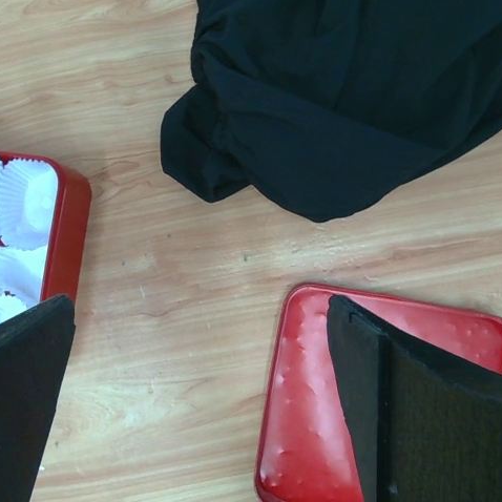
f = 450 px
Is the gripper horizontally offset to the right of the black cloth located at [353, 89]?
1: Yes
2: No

2

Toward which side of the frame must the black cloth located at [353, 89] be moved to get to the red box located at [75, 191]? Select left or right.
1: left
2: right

1

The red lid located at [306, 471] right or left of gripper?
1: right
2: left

1

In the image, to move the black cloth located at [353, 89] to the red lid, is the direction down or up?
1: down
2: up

1

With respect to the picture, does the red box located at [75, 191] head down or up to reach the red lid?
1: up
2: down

2

